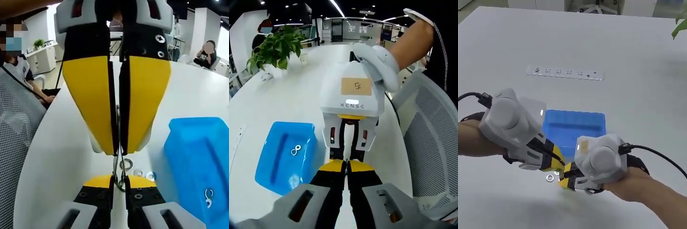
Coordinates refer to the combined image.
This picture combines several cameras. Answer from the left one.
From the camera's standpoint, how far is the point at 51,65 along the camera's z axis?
2.725 meters

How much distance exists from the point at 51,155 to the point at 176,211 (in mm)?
179

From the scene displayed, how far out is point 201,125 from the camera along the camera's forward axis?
5.87 inches

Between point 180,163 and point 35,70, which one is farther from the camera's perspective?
point 35,70

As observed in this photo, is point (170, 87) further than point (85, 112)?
Yes

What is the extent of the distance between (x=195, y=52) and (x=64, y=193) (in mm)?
4440

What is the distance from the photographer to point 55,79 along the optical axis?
7.184 ft

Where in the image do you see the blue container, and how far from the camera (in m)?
[194, 148], 0.158 m

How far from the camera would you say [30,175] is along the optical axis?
0.416ft

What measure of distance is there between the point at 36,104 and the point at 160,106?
282 millimetres

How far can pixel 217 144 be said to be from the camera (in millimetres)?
143

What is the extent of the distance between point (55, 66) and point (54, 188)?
3591 millimetres

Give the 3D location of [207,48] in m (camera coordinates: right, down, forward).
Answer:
(1.650, -1.257, 1.357)

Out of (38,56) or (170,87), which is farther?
(38,56)

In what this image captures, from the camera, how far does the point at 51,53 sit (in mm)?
2605

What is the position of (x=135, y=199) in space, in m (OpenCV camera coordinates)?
(0.013, 0.056, 0.061)

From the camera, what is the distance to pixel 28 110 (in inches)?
7.98

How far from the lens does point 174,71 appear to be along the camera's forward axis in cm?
44.9
